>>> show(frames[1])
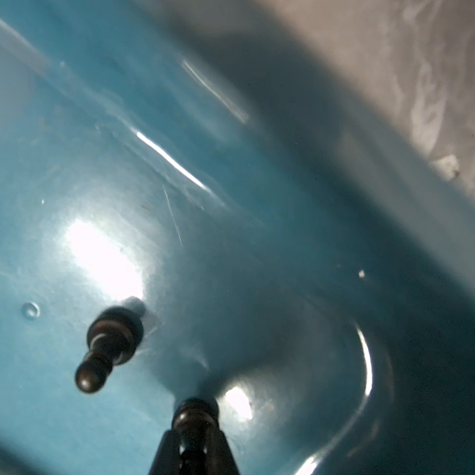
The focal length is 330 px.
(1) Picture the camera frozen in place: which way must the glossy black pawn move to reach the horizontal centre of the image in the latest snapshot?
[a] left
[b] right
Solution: b
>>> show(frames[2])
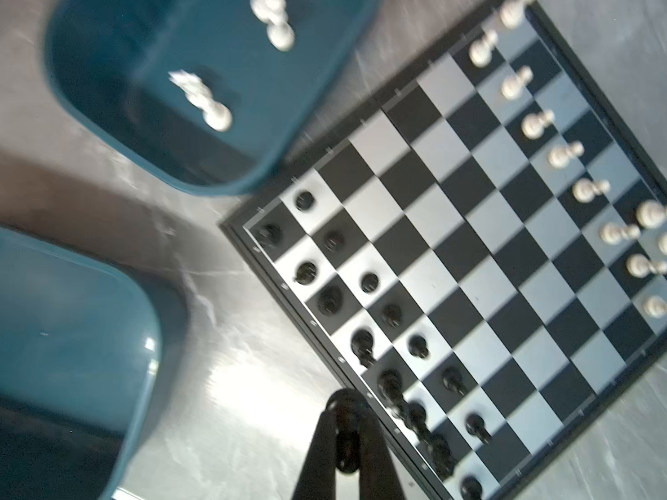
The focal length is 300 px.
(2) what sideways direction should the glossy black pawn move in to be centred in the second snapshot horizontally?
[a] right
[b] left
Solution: b
